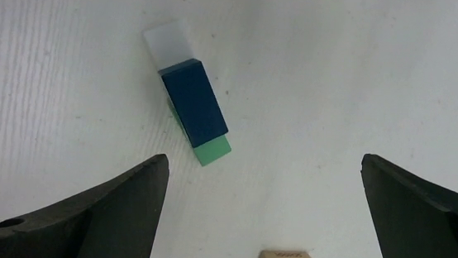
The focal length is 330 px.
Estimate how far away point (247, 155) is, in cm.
30.5
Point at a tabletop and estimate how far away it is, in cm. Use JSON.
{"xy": [372, 33], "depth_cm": 33.1}
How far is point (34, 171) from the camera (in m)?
0.24
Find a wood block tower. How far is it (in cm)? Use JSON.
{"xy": [199, 120], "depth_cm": 23.9}
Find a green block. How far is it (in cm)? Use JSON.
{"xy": [214, 150], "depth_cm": 27.9}
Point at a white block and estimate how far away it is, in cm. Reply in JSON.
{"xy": [167, 40], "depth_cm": 25.2}
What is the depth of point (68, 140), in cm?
24.2
